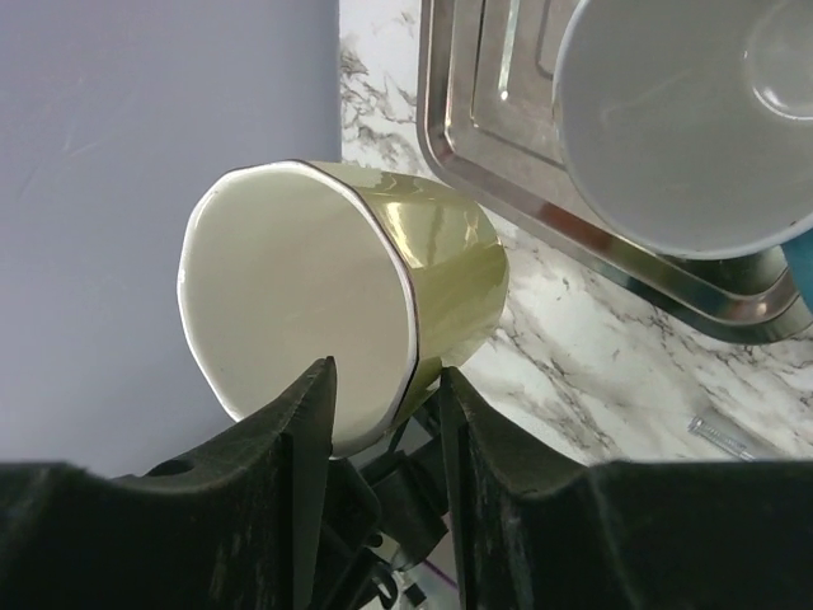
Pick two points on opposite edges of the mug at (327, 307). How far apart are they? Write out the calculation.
Physical span ~ 10.3 cm
Opposite edges: (177, 281), (487, 336)
Span in pixels = sqrt((487 - 177)**2 + (336 - 281)**2) = 315 px
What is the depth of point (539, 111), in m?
0.280
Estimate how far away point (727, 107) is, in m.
0.178
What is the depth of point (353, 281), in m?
0.192
